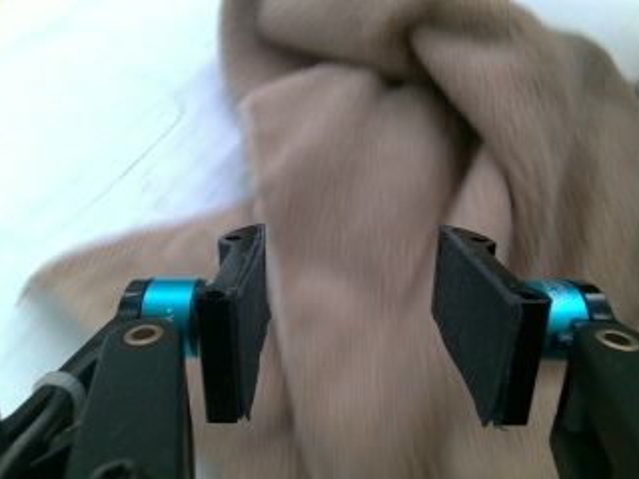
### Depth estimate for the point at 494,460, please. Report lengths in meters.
0.154 m

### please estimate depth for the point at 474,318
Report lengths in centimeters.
8.5 cm

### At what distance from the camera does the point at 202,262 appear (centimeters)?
21.3 cm

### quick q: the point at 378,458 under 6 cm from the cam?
No

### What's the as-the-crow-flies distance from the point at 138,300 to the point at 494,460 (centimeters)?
13.9 cm

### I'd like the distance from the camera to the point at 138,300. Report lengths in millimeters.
80 mm

